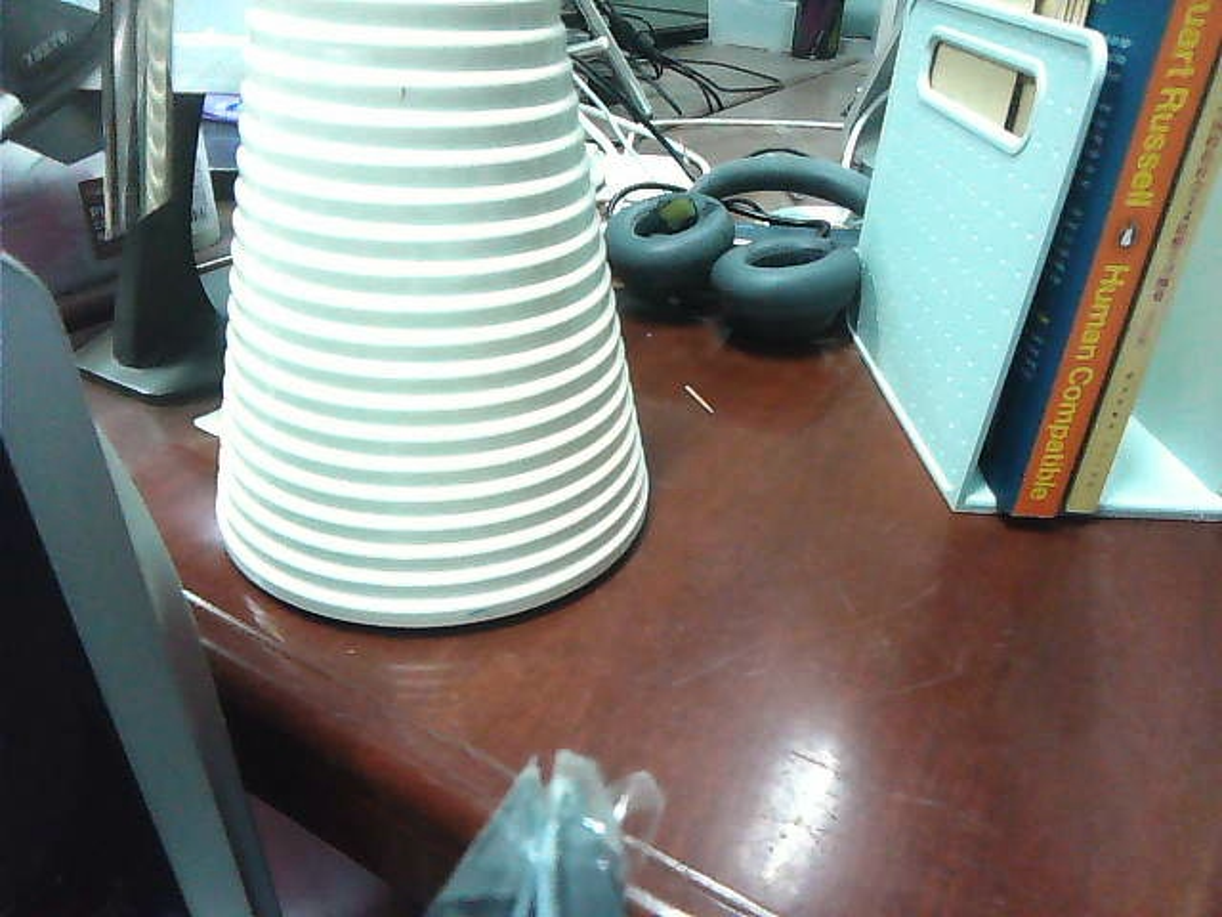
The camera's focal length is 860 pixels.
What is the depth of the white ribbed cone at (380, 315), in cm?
28.9
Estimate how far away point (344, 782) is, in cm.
25.9
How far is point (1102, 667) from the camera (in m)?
0.299
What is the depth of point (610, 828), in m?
0.236
